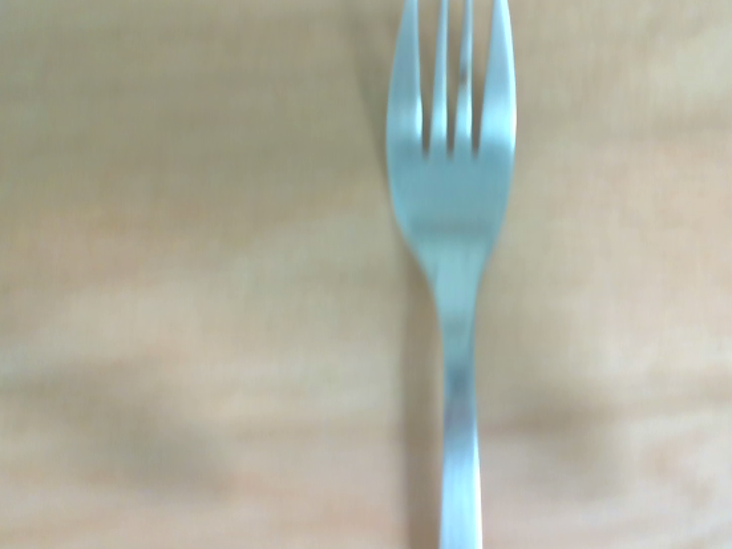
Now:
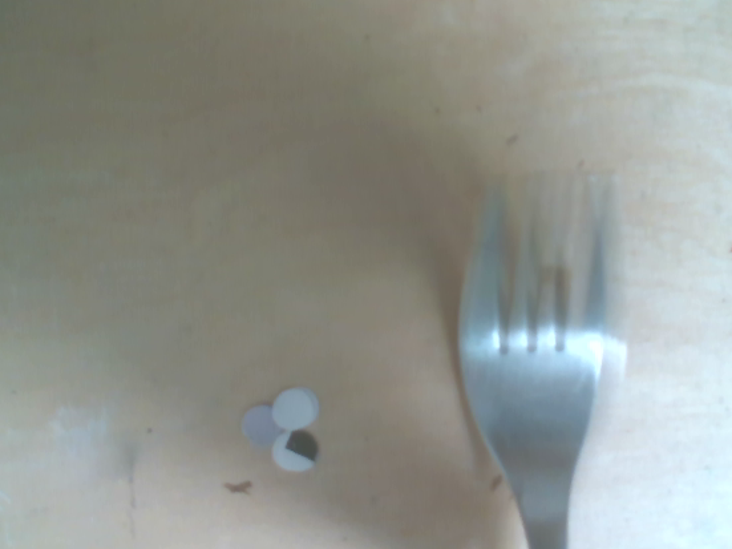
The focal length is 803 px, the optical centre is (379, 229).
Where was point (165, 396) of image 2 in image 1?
out of view
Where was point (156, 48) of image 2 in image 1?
out of view
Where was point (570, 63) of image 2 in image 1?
out of view
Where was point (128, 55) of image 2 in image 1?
out of view
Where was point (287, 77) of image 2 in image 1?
out of view
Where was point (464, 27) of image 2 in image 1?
out of view
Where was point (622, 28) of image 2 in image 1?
out of view
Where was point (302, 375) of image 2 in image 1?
out of view
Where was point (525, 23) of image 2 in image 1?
out of view
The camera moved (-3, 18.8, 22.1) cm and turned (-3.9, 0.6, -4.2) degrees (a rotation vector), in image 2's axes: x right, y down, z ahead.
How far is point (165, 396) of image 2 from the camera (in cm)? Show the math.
Match in image 1: out of view, so can't triangulate
Estimated depth ≈ 16.3 cm
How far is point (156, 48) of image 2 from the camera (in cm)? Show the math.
Match in image 1: out of view, so can't triangulate
Estimated depth ≈ 15.9 cm
